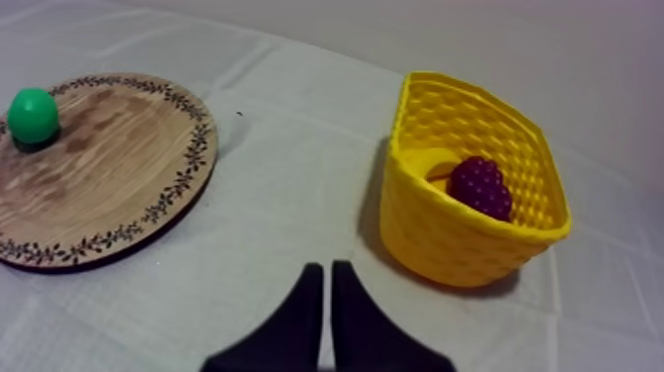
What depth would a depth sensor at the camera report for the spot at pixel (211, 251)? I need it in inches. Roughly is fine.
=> Looks like 12 inches.
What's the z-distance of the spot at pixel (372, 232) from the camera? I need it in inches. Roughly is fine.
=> The spot at pixel (372, 232) sits about 14 inches away.
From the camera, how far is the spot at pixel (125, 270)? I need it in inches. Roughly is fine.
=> About 11 inches from the camera.
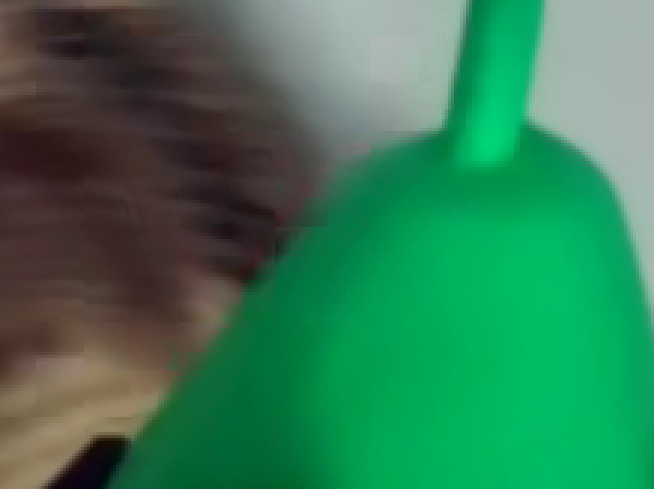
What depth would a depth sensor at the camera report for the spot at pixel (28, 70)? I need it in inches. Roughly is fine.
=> Looks like 11 inches.
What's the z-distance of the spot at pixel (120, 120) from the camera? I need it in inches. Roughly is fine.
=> The spot at pixel (120, 120) sits about 12 inches away.
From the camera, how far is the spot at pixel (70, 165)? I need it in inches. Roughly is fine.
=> About 12 inches from the camera.
